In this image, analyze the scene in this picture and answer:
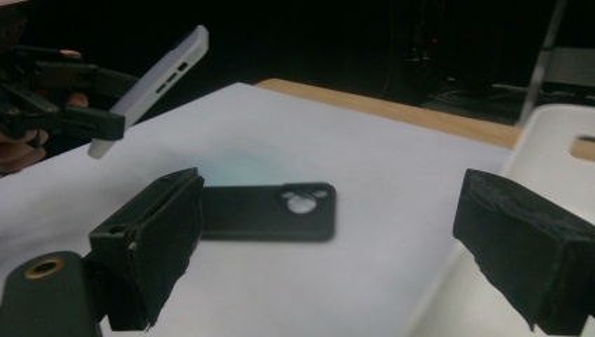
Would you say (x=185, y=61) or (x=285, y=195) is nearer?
(x=185, y=61)

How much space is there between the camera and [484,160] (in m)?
0.344

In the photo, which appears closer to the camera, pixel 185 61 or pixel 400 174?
pixel 185 61

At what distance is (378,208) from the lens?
0.304m

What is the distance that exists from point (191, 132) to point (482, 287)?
1.478ft

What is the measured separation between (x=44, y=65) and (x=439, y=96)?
2.038 meters

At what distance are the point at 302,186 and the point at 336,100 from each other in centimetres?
31.3

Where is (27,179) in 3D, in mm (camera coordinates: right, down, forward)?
(-404, 17, 454)

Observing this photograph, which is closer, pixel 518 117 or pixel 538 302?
pixel 538 302

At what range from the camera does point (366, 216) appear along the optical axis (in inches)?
11.73

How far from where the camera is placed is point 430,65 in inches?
71.03

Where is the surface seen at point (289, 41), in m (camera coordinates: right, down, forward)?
(-0.036, -0.657, 1.584)

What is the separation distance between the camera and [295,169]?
381 millimetres

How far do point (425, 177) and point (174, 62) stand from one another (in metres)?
0.274

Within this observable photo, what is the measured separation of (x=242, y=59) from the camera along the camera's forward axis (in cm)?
142.2

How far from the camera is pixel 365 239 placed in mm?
274

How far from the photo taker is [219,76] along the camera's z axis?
1347 millimetres

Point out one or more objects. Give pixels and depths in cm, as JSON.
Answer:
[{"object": "long white tray", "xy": [555, 141], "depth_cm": 24.5}, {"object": "black phone case", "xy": [271, 211], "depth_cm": 30.7}]
